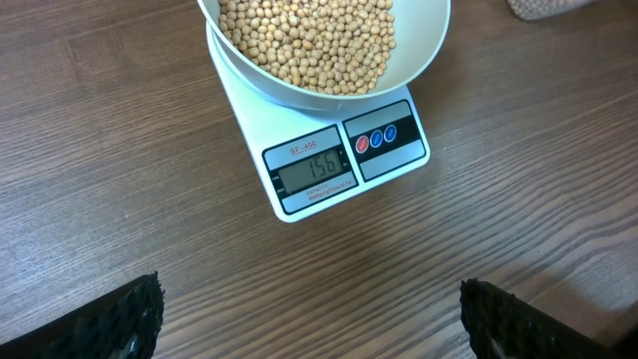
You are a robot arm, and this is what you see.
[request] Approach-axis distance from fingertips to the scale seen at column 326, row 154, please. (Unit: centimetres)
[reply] I'd say 17.9 centimetres.
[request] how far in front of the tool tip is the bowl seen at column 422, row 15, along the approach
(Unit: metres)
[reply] About 0.197 metres along the axis.
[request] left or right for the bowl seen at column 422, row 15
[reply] Right for the bowl seen at column 422, row 15.
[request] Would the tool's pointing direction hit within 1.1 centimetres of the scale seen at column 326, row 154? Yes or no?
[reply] No
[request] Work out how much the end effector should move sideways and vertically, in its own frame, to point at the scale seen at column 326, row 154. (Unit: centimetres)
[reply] You'd move 0.6 centimetres right and 2.6 centimetres down.
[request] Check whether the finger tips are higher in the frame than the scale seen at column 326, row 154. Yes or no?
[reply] No.
